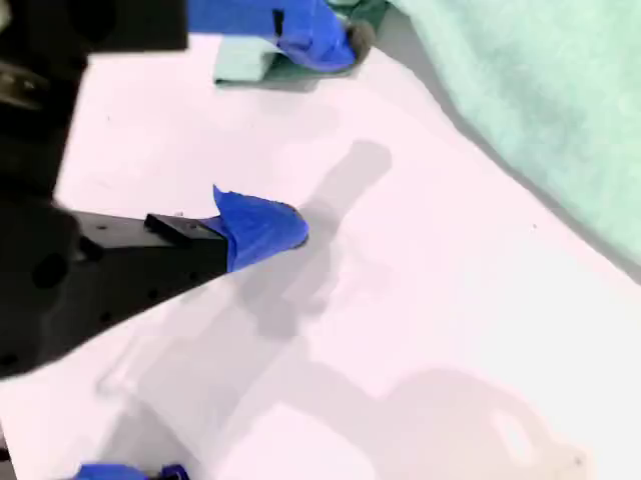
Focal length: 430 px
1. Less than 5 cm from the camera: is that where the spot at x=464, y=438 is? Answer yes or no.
No.
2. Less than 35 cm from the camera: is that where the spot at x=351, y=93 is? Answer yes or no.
Yes.
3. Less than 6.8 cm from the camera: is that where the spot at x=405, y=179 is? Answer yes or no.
No.
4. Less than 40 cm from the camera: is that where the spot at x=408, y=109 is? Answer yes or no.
Yes.
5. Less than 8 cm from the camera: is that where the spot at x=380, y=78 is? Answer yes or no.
No.
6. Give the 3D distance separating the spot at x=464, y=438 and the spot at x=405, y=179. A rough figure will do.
10 cm.
